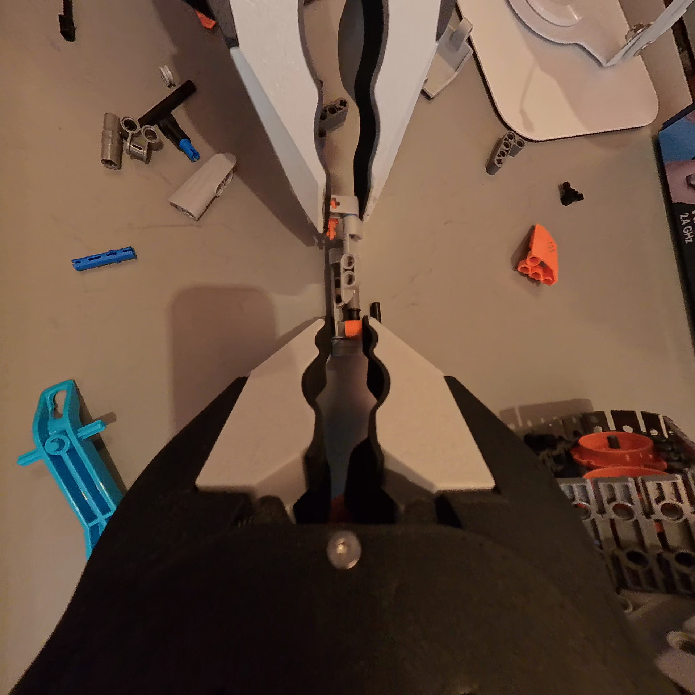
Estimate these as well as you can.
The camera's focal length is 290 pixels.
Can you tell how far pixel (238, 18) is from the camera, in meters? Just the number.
0.080
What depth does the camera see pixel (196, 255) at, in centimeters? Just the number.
14.5
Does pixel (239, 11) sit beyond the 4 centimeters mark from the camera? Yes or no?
yes
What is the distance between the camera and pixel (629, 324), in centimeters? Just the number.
20.7
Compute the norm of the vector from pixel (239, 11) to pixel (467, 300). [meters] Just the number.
0.156
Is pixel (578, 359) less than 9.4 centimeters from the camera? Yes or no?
no
